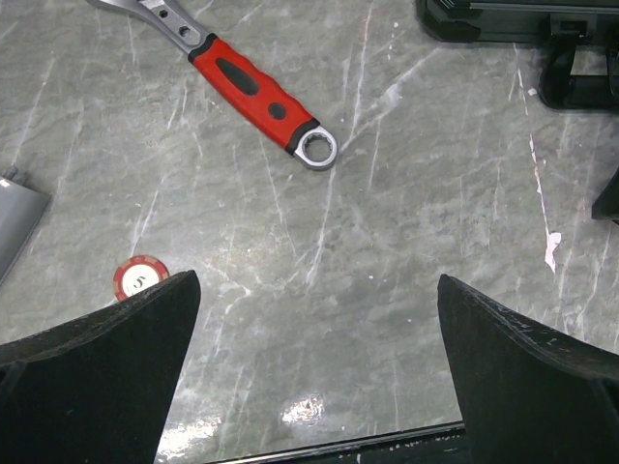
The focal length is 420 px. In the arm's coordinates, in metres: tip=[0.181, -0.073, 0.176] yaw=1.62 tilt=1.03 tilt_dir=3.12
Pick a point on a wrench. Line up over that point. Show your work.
Wrench: at (248, 87)
Where the gripper would land: (299, 287)
Offset right in the picture ≈ -0.043 m
Offset up in the picture ≈ 0.147 m
Picture right, in the arm's axes = (cos(yaw), sin(yaw)) = (cos(1.62), sin(1.62)) = (-0.049, 0.999)
Picture up, in the arm's axes = (-sin(yaw), cos(yaw)) = (-0.999, -0.049)
Move = offset right · picture right + offset up · picture up = -0.043 · (-0.049, 0.999) + 0.147 · (-0.999, -0.049) = (-0.145, -0.050) m
Goal = tip + move = (0.181, -0.073) + (-0.145, -0.050) = (0.036, -0.123) m
Distance to move = √((-0.145)² + (-0.050)²) = 0.153 m
Lined up to begin with (within 0.02 m)? 0.153 ≥ 0.02, so no
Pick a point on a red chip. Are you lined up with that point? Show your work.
Red chip: at (142, 271)
Where the gripper would land: (299, 287)
Offset right in the picture ≈ -0.116 m
Offset up in the picture ≈ 0.010 m
Picture right, in the arm's axes = (cos(yaw), sin(yaw)) = (cos(1.62), sin(1.62)) = (-0.049, 0.999)
Picture up, in the arm's axes = (-sin(yaw), cos(yaw)) = (-0.999, -0.049)
Move = offset right · picture right + offset up · picture up = -0.116 · (-0.049, 0.999) + 0.010 · (-0.999, -0.049) = (-0.004, -0.116) m
Goal = tip + move = (0.181, -0.073) + (-0.004, -0.116) = (0.177, -0.189) m
Distance to move = √((-0.004)² + (-0.116)²) = 0.116 m
Lined up (within 0.02 m)? 0.116 ≥ 0.02, so no
